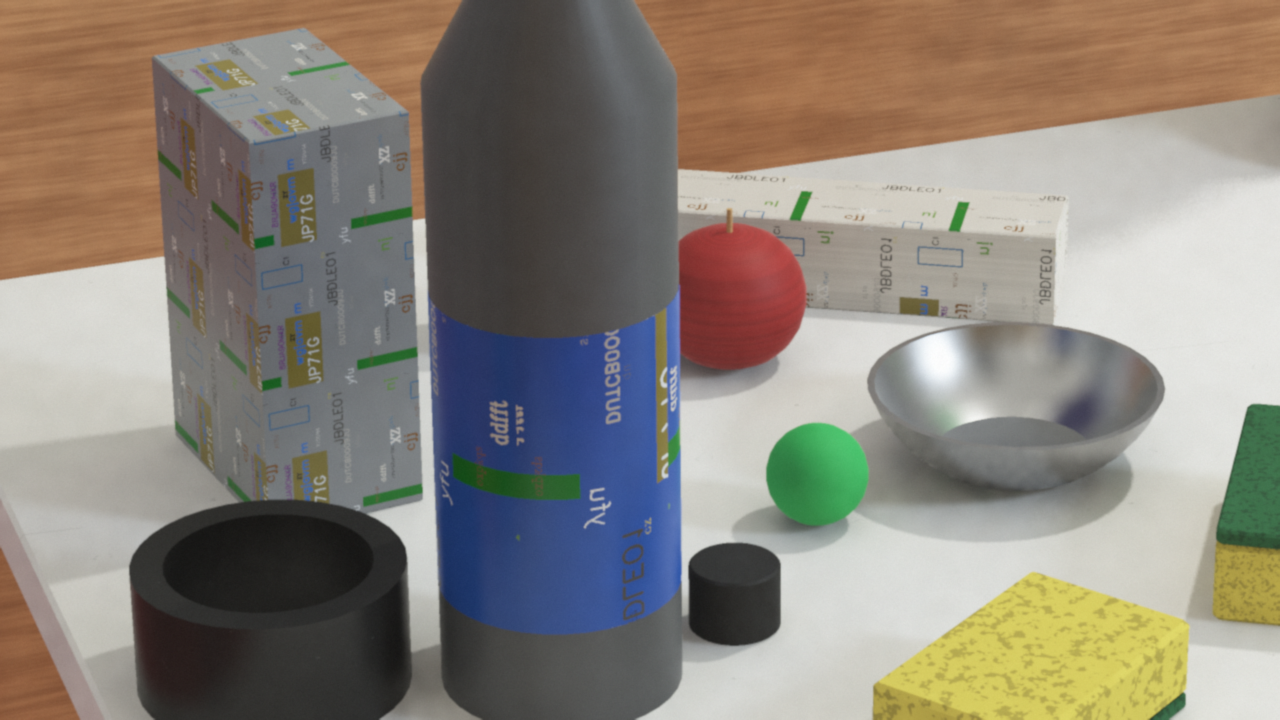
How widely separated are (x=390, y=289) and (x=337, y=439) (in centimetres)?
6.3

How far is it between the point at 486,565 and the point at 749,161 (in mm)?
761

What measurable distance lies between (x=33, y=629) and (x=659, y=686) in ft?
2.443

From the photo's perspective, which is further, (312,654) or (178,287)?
(178,287)

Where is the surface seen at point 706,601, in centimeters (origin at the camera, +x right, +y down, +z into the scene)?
(2.4, 8.9, 163.1)

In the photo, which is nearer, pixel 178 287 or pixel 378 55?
pixel 178 287

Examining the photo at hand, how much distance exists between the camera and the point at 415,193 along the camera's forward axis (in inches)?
88.07

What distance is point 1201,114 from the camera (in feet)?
6.888

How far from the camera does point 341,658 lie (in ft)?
5.141

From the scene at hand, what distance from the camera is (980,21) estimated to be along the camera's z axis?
2304mm

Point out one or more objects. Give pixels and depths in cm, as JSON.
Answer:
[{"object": "cylinder", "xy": [734, 594], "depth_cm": 162.6}]

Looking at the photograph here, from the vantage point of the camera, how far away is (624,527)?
5.094 feet

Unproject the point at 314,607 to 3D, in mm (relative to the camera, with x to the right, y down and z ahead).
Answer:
(-115, 87, 1566)

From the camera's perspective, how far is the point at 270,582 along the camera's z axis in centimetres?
164.4

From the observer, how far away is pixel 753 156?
7.520 ft

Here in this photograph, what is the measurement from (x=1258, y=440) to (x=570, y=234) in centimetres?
33.7

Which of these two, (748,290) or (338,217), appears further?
(748,290)

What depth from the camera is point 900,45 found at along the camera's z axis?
2294 mm
